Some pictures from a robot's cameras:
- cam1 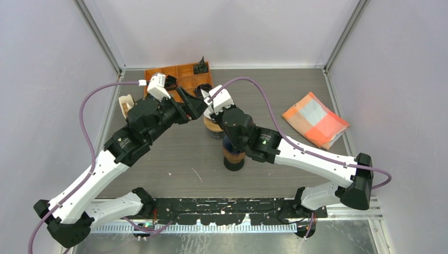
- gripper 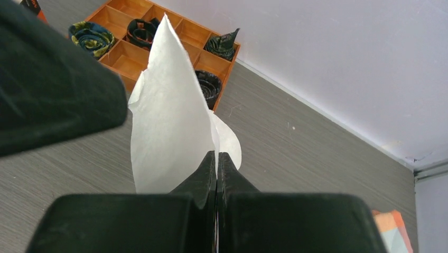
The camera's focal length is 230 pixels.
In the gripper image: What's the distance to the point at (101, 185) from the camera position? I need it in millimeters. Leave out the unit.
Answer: 399
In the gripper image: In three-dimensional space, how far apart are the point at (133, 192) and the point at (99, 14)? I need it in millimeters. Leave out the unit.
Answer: 423
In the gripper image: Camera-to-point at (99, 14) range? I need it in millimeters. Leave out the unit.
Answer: 533
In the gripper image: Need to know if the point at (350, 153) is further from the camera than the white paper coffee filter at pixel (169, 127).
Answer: Yep
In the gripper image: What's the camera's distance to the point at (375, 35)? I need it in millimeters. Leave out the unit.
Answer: 497
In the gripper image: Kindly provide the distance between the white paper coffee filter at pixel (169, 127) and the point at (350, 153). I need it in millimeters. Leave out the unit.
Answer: 624
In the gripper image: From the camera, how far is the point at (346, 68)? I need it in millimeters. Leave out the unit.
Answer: 573
